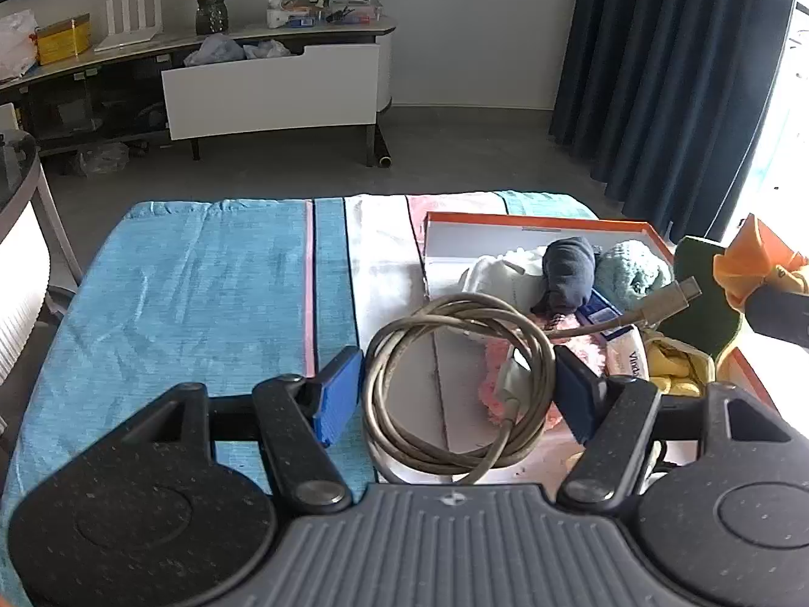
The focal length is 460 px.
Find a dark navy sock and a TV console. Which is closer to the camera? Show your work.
Dark navy sock: pixel (569, 272), depth ≈ 31.7 cm
TV console: pixel (263, 80), depth ≈ 100.4 cm
Compare the depths: 31.7 < 100.4
Closer: dark navy sock
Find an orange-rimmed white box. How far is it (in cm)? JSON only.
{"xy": [520, 219], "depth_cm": 40.2}
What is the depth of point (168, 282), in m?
0.354
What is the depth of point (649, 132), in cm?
112.3
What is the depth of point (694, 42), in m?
0.928
